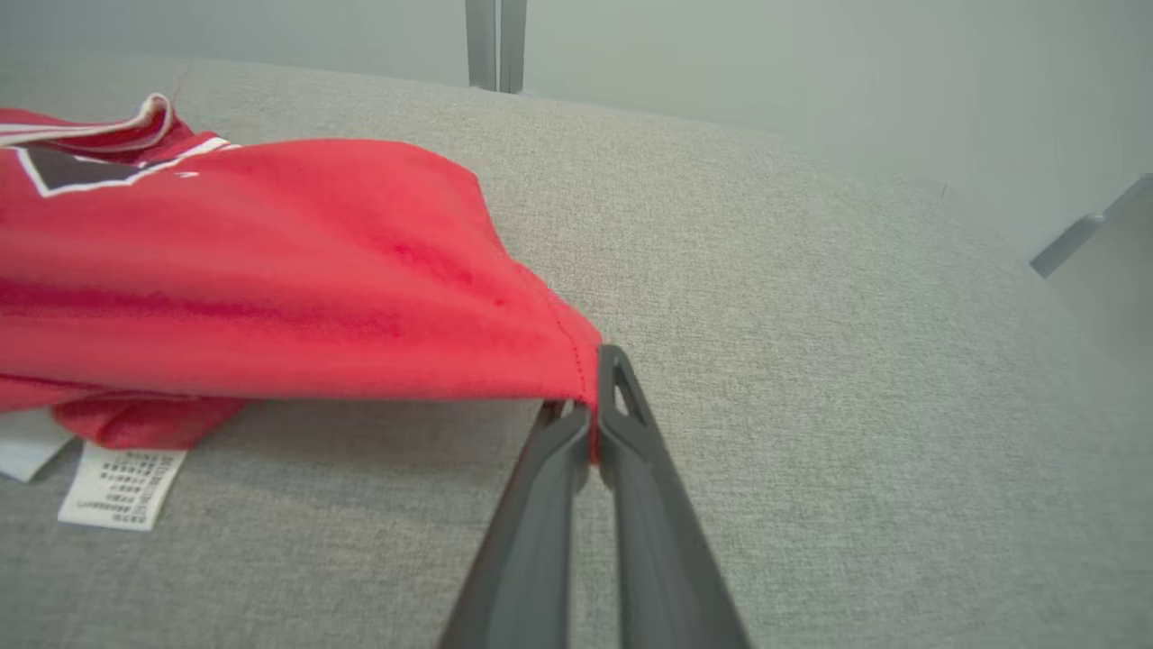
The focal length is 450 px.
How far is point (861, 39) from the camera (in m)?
0.554
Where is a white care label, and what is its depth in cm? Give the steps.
Location: (122, 483)
Edge pixels: (117, 529), (125, 450)
Size in pixels = √((125 − 117)² + (529 − 450)²) = 79 px
Physical size ≈ 2.4 cm
Distance = focal length × physical size / size in pixels = 450 × 2.4 / 79 = 13.7 cm
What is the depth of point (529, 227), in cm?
22.9
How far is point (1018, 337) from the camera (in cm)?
24.6
